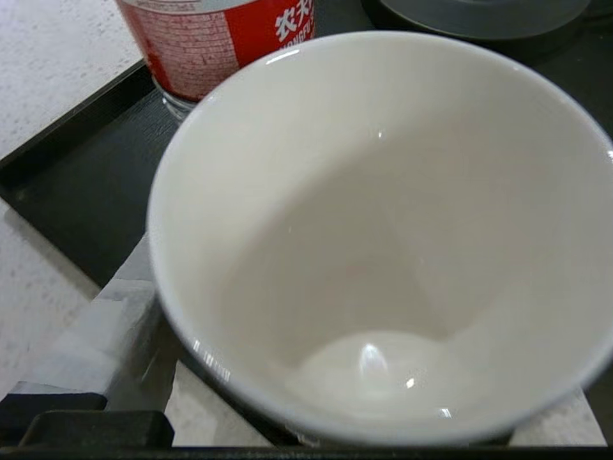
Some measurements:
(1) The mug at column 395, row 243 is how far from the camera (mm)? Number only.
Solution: 148
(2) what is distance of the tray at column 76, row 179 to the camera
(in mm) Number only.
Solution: 228
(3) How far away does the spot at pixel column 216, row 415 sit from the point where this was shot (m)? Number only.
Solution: 0.165
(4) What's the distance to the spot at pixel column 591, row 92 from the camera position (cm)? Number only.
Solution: 22.9
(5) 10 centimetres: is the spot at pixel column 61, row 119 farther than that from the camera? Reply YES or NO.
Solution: YES
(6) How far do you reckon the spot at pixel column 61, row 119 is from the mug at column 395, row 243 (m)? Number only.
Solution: 0.199
